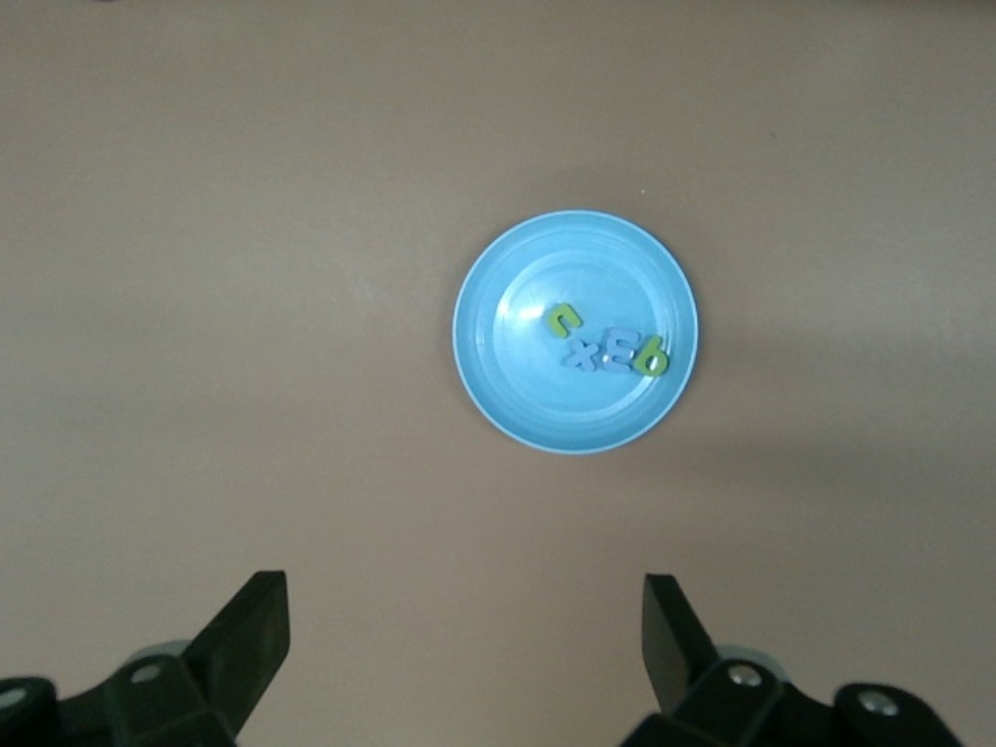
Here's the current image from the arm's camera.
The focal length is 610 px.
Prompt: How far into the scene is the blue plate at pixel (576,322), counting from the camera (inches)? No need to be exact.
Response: 20 inches

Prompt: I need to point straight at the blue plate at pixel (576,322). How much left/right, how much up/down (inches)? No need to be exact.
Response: right: 3 inches, up: 3 inches

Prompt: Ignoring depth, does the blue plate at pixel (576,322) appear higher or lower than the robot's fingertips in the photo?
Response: higher

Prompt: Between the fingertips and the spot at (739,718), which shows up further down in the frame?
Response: the spot at (739,718)

